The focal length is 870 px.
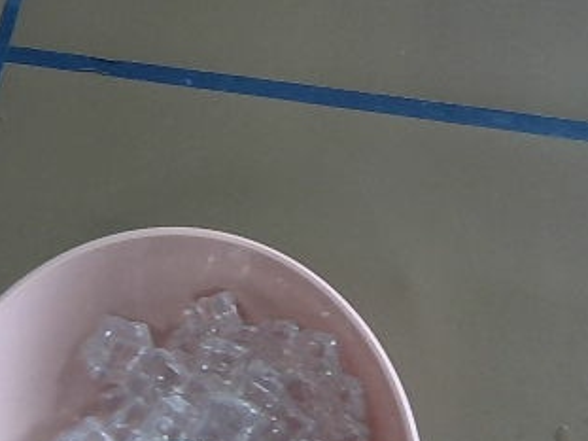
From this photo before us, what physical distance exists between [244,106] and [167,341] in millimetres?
131

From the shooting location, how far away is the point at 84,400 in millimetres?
419

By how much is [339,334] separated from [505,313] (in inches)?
3.75

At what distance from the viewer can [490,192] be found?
0.433 meters

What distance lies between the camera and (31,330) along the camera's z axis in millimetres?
389

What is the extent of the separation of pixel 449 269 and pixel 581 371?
78mm

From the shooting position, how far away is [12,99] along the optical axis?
0.495 meters

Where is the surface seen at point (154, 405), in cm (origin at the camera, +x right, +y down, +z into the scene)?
(-6.1, 8.1, 39.9)

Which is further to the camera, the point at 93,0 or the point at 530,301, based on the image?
the point at 93,0

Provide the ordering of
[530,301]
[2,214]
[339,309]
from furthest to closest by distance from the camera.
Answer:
[2,214]
[530,301]
[339,309]

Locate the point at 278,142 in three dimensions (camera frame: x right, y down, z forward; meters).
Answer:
(-0.008, -0.041, 0.460)

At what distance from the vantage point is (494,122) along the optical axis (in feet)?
1.443

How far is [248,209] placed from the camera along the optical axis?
456 millimetres

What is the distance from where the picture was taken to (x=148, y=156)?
0.473m

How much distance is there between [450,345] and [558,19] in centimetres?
17.8

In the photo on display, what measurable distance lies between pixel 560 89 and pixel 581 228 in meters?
0.072

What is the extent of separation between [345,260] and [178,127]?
11.6cm

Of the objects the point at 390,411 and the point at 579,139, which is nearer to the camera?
the point at 390,411

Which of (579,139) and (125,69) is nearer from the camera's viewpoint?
(579,139)

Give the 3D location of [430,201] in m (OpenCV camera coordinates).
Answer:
(0.069, -0.010, 0.438)

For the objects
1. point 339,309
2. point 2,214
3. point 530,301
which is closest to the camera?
point 339,309

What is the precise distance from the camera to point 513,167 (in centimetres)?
43.3

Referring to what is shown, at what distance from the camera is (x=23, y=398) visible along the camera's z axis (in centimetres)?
40.6
